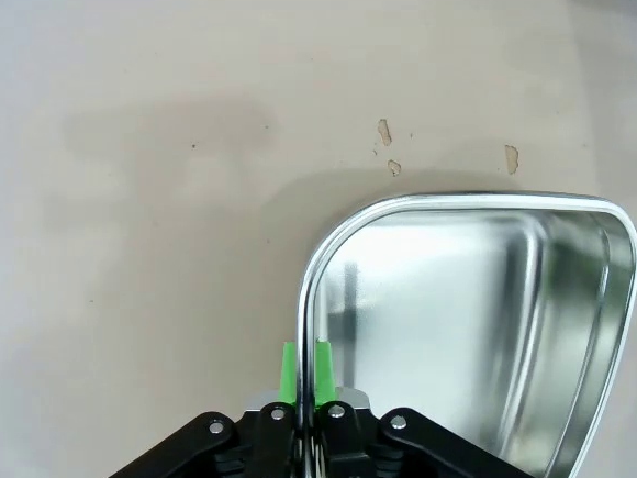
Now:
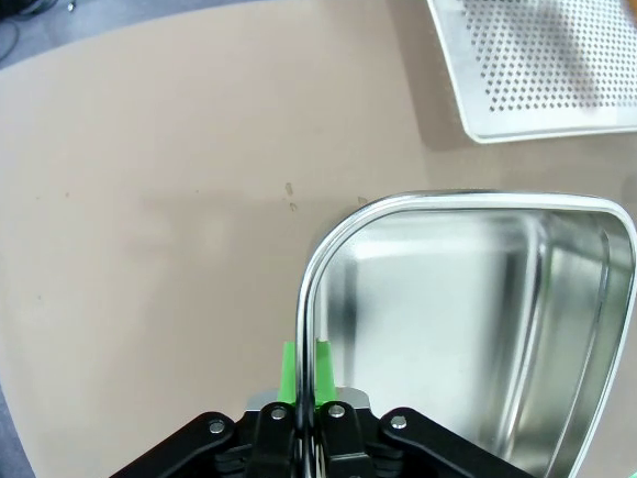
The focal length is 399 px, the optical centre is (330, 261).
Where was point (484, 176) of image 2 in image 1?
out of view
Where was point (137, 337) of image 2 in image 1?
[122, 422]
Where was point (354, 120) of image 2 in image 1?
[488, 7]
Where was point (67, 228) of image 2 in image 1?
out of view
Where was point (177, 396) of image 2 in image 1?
out of view
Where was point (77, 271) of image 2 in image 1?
out of view
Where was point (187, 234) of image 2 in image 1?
[181, 238]
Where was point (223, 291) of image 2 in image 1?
[266, 338]
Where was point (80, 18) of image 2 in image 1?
out of view
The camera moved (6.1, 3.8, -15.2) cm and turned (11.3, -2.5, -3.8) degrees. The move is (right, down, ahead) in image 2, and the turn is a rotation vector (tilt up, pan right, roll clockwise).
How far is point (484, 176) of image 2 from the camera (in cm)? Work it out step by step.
Match in image 1: out of view, so can't triangulate
Estimated depth ≈ 32.1 cm
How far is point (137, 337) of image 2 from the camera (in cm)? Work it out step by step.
Match in image 1: (122, 422)
Lens distortion: too large to triangulate
Estimated depth ≈ 30.0 cm
